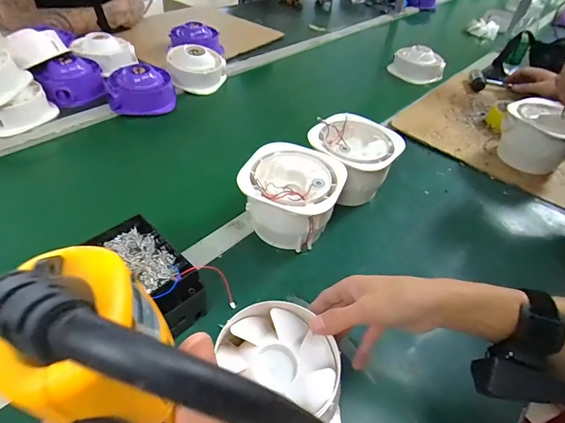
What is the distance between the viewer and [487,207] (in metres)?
0.622

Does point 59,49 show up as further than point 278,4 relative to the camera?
No

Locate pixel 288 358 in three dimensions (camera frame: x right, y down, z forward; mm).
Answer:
(6, 139, 332)

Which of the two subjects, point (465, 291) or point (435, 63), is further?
point (435, 63)

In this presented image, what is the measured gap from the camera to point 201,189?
1059 mm

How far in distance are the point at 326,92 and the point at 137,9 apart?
0.833m

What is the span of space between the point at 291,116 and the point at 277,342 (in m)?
1.521

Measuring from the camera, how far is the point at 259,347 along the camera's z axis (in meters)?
0.334

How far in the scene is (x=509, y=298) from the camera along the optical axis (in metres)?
0.308

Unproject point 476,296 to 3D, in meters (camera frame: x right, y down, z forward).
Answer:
(0.170, 0.074, 0.308)

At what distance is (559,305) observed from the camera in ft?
0.993

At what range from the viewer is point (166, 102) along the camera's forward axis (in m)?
0.772

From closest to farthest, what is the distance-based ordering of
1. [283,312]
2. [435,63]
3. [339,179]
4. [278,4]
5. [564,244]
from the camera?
[283,312], [339,179], [564,244], [435,63], [278,4]

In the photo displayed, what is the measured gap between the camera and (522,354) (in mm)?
303

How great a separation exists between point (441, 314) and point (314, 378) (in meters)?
0.127

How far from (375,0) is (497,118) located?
1.333m

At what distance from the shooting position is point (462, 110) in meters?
0.930

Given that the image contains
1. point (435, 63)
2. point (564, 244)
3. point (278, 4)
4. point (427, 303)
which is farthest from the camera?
point (278, 4)

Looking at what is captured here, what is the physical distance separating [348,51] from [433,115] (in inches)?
32.04

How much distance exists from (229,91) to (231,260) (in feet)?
3.701

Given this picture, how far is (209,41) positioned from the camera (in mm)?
1006

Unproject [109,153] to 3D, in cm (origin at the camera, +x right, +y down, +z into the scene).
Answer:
(-41.9, -14.1, 85.3)
